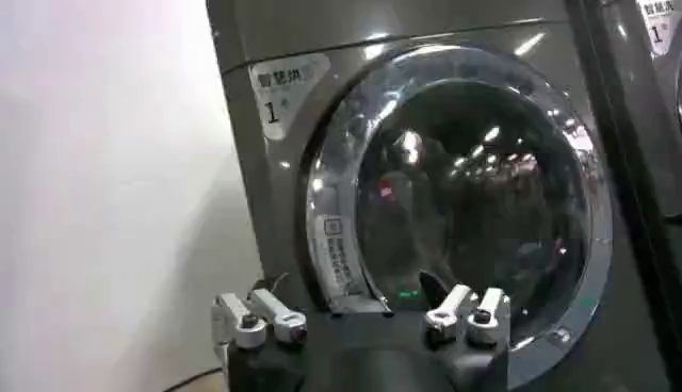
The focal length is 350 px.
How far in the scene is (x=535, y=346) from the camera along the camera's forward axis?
0.54 metres

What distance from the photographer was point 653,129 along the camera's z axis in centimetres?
67.5

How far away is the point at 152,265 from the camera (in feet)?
3.83

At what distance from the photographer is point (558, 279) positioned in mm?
576

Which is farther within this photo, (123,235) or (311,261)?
(123,235)

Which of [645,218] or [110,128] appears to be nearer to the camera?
[645,218]

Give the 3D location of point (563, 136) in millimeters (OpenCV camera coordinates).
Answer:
(372, -99, 578)

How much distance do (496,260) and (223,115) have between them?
1048 mm

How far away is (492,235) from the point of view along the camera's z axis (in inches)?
23.66

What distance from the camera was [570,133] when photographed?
0.59 m

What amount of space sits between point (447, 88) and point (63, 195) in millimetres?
1221

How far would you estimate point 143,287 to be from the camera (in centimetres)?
115.5

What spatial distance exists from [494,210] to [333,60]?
368mm

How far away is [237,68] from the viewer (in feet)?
1.75

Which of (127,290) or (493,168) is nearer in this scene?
(493,168)

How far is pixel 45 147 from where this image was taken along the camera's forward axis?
3.723ft

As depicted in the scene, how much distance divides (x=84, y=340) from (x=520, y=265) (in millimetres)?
1268

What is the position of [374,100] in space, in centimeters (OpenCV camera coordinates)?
(5.4, -14.5, 53.2)

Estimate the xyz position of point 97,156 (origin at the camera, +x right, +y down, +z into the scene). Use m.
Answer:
(-0.807, -0.135, 1.167)

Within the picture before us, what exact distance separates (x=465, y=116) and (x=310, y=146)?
0.881 ft

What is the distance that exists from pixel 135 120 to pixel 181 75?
0.749 feet
